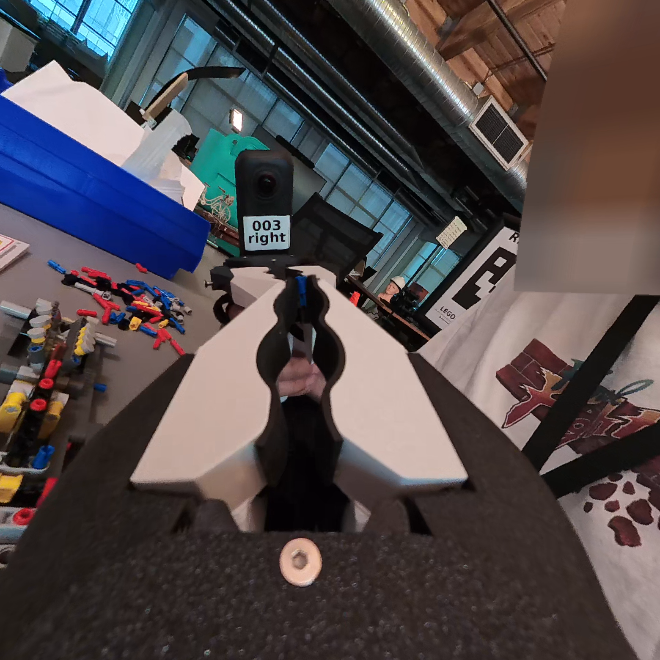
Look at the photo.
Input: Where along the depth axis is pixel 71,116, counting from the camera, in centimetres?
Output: Looks like 44.0 cm.
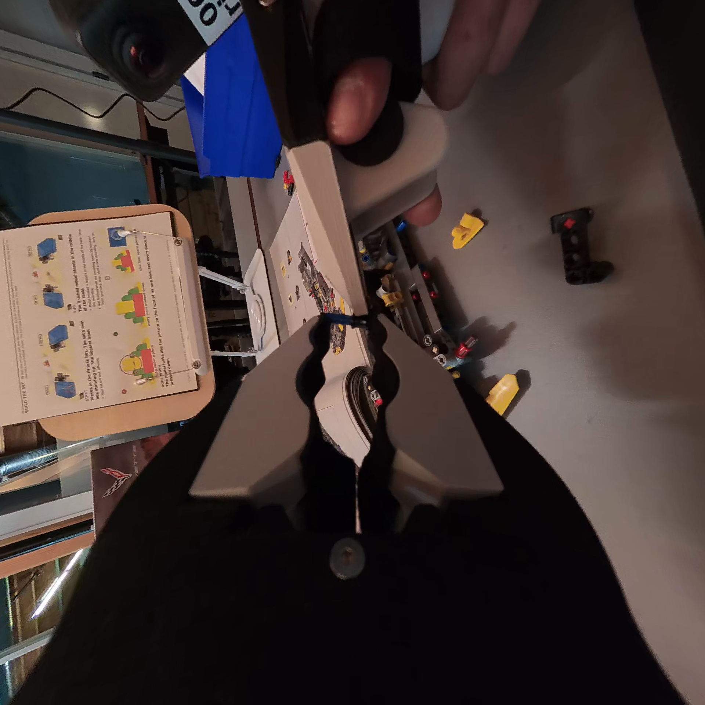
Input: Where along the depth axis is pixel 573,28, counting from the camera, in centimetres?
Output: Looks like 13.2 cm.
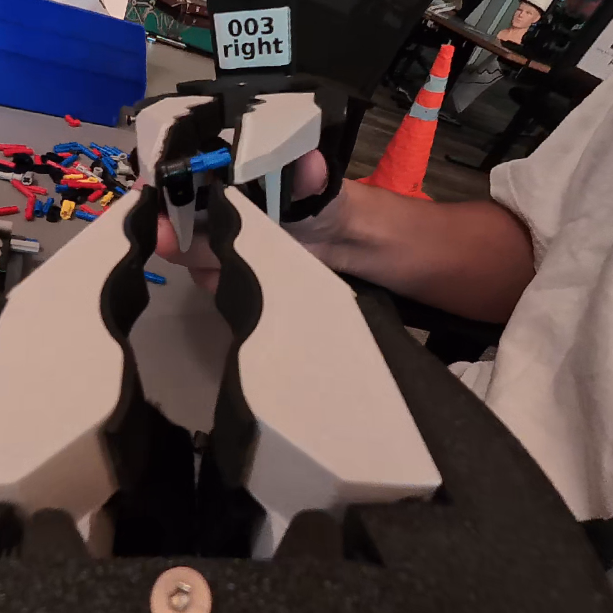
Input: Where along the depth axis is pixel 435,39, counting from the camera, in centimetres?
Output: Looks like 434.6 cm.
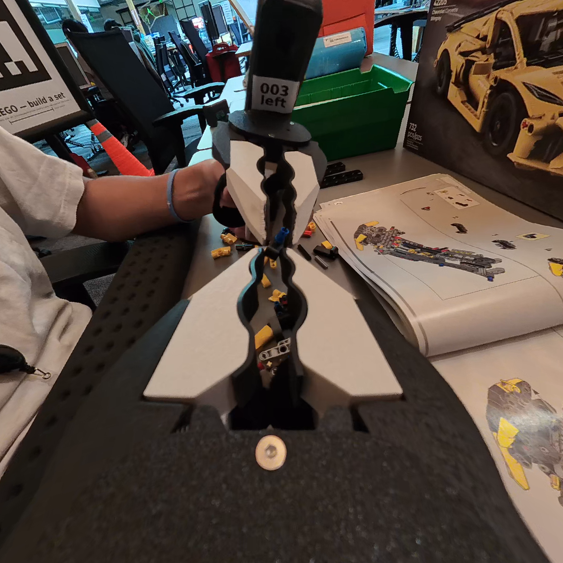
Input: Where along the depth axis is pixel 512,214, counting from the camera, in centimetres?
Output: Looks like 30.9 cm.
